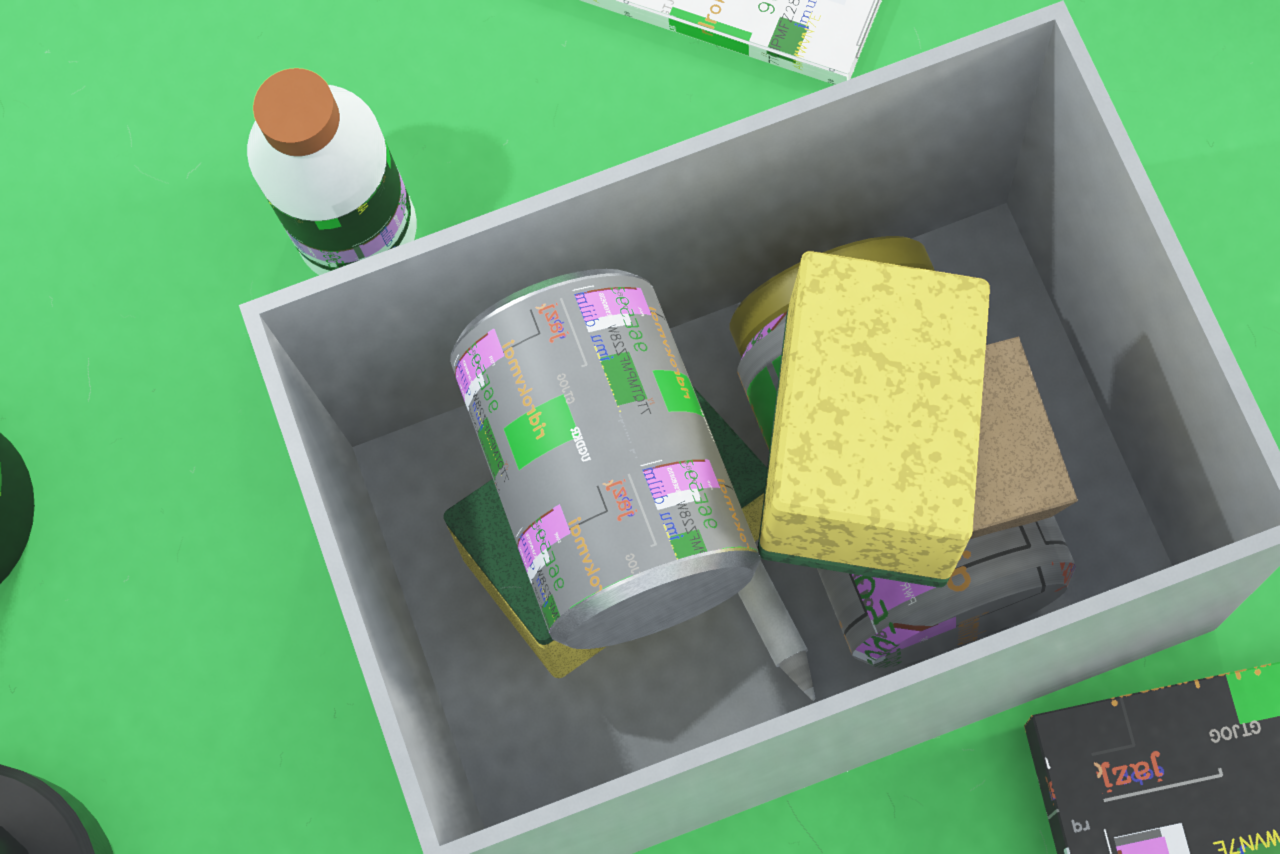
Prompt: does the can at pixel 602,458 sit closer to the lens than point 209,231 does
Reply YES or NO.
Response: YES

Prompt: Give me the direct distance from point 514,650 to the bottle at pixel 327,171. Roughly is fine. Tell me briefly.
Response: Around 20 centimeters, point to point.

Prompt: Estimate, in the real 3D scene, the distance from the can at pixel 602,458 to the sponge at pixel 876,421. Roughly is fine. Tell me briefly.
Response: Somewhere around 9 centimeters.

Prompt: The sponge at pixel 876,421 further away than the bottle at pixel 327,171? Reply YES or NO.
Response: NO

